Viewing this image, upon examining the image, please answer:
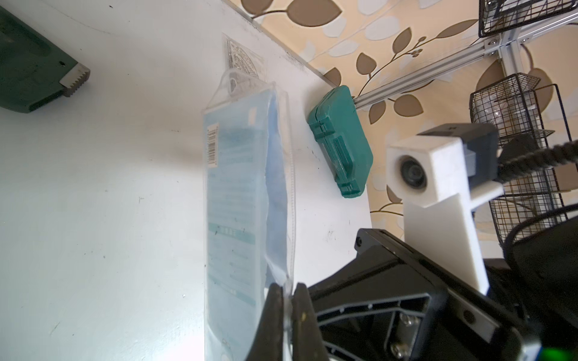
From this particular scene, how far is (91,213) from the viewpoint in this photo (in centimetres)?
18.4

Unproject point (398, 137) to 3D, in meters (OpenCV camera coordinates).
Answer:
(0.396, -0.145, 0.723)

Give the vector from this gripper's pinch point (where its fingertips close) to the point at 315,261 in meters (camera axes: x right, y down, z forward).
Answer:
(0.058, 0.111, 0.332)

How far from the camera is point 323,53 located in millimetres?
536

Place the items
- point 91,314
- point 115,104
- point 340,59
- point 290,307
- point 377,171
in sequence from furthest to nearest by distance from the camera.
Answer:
point 377,171 > point 340,59 > point 115,104 > point 91,314 > point 290,307

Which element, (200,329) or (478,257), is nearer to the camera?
(478,257)

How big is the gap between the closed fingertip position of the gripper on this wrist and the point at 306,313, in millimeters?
22

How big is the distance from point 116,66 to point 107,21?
0.05 metres

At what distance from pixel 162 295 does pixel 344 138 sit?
0.45 metres

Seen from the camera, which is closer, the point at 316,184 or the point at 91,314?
the point at 91,314

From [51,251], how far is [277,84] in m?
0.39

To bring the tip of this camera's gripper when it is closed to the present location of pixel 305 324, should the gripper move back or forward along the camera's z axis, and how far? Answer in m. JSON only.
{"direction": "back", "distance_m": 0.026}

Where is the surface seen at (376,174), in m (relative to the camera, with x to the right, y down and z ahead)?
(0.336, -0.022, 0.770)

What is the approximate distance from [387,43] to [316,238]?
0.51 metres

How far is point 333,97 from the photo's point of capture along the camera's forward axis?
49.8cm

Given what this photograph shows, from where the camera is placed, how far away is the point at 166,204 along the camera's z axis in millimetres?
232

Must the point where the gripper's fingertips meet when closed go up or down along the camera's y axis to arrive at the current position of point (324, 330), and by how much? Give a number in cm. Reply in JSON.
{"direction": "down", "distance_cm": 2.8}

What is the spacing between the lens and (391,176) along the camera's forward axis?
117 millimetres

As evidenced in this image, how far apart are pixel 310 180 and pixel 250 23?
317 mm

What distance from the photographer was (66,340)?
0.531 ft

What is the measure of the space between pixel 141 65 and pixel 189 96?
0.186ft

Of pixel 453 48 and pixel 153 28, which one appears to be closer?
pixel 153 28

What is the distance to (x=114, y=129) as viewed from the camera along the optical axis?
0.672 ft

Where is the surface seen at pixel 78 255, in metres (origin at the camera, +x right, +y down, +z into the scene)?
(-0.182, 0.061, 0.174)

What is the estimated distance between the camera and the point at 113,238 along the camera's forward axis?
0.19 meters

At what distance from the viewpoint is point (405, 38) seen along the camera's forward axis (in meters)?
0.52

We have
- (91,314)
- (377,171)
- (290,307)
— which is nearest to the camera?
(290,307)
